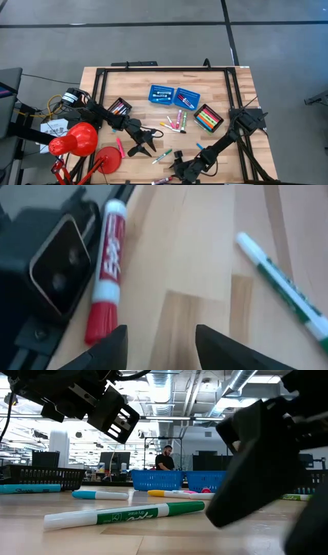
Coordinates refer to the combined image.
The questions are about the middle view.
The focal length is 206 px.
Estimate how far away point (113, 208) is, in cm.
15.4
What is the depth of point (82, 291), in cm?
13.3
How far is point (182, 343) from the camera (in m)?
0.118
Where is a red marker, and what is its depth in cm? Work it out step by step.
Position in the image: (106, 270)
Edge pixels: (96, 271), (119, 274)
Size in pixels = √((119 - 96)² + (274 - 271)²) = 23 px
Physical size ≈ 1.5 cm
Distance = focal length × physical size / size in pixels = 206 × 1.5 / 23 = 13.4 cm
